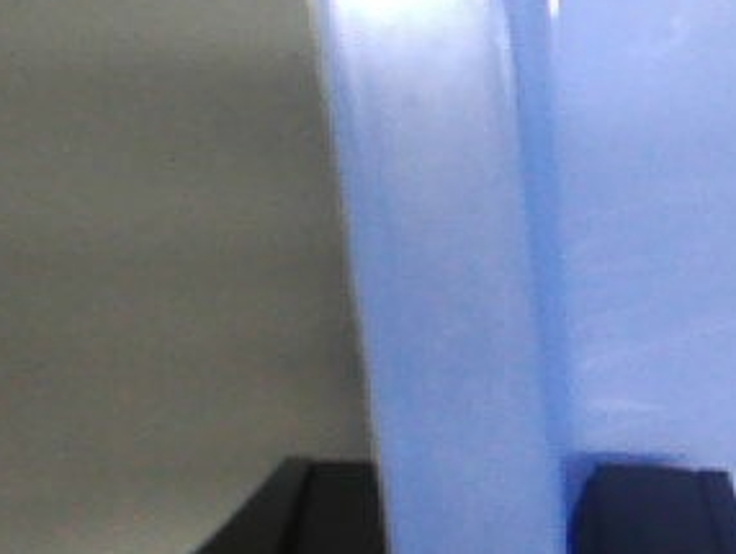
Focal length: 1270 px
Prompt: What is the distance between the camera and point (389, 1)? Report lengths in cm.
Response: around 8.5 centimeters

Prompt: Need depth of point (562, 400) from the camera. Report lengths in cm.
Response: around 14.5 centimeters

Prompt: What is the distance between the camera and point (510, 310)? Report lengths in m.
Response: around 0.089 meters

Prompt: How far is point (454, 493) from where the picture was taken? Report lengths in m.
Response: around 0.090 meters

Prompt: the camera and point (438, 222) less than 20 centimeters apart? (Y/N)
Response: Y

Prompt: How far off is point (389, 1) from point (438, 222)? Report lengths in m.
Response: around 0.015 meters

